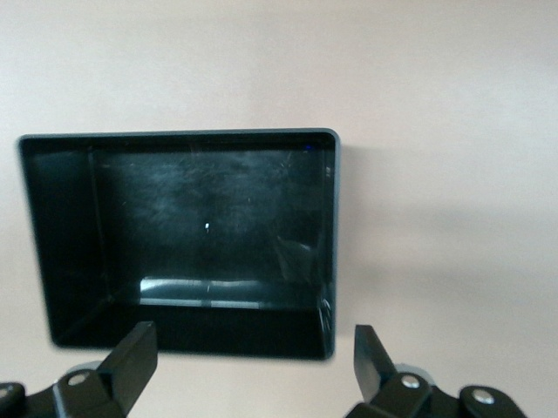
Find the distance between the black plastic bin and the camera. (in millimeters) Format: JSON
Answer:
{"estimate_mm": 432}
